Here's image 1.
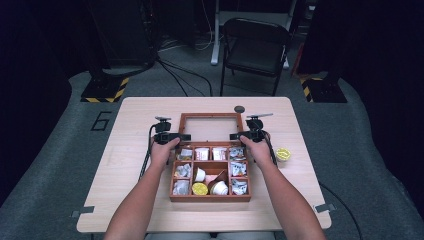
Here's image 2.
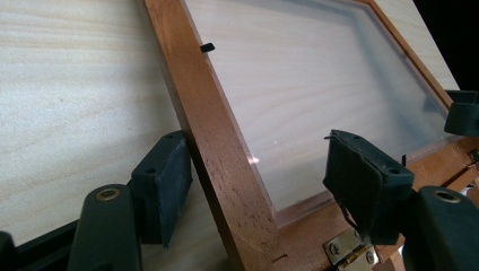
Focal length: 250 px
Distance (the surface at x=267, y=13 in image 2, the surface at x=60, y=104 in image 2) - 6.4 in
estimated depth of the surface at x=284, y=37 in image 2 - 7.8 in
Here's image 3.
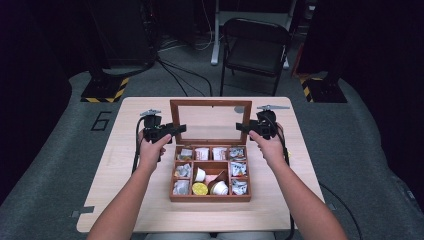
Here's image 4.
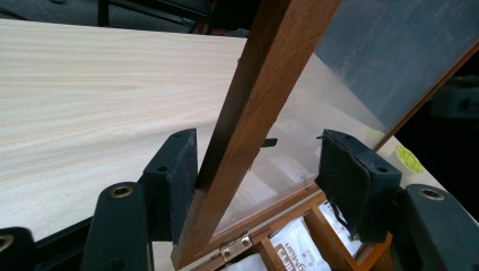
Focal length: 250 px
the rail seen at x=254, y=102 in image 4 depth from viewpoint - 2.9 in
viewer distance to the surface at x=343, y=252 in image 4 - 7.8 in
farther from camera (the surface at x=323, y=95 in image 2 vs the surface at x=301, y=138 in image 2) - the surface at x=323, y=95 in image 2
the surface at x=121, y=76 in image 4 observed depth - 11.1 in
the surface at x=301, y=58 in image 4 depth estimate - 2.9 in
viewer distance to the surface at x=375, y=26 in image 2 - 12.2 in
